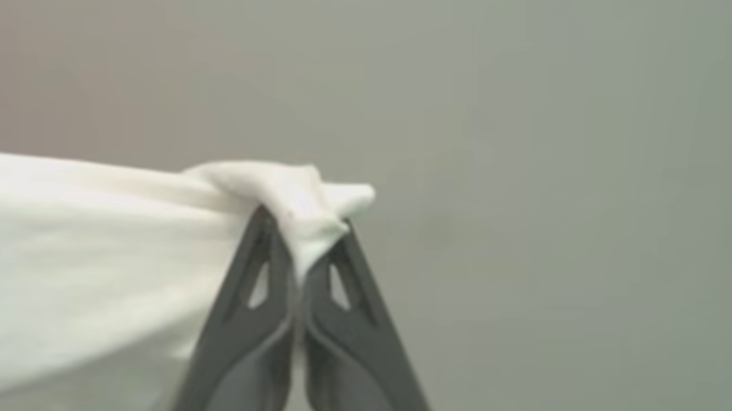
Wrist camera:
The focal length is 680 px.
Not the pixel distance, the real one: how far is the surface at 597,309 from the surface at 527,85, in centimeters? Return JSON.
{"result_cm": 15.4}
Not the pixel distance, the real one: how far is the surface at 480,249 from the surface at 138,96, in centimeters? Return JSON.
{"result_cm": 18.9}
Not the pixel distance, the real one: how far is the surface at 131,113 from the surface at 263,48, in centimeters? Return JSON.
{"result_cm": 7.2}
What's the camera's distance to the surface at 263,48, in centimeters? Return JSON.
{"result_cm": 28.4}
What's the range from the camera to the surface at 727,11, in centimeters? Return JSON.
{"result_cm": 28.4}
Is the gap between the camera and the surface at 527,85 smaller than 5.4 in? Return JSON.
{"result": false}
